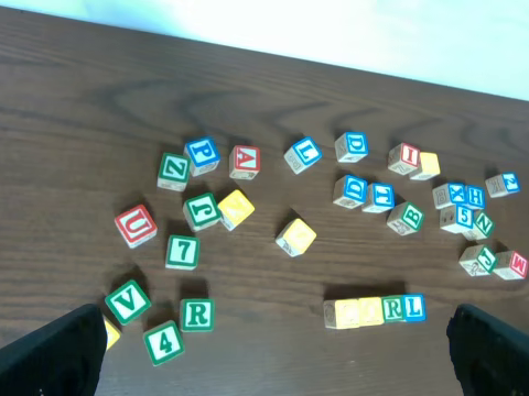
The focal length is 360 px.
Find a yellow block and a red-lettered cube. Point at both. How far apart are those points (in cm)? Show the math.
Yellow block: at (345, 306), depth ≈ 39.7 cm
Red-lettered cube: at (135, 223), depth ≈ 34.9 cm
Gap in the image plane ≈ 23.5 cm
Depth gap = 39.7 − 34.9 = 4.8 cm
Total distance = √(gap in the image plane² + depth gap²) = √(23.5² + 4.8²) = 24.0 cm
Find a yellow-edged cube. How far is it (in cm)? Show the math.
Pixel: (427, 172)
Opposite edges: (424, 152), (424, 179)
Apparent size = 179 − 152 = 27 px
Physical size ≈ 3.8 cm
Distance from the camera = focal length × physical size / apparent size = 360 × 3.8 / 27 = 50.7 cm
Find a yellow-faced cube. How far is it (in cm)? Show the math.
Pixel: (235, 207)
Opposite edges: (221, 220), (246, 198)
Apparent size = √((246 − 221)² + (220 − 198)²) = 33 px
Physical size ≈ 3.6 cm
Distance from the camera = focal length × physical size / apparent size = 360 × 3.6 / 33 = 39.3 cm
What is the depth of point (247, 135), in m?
0.45
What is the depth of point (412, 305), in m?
0.42
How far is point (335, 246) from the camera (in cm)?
44.7
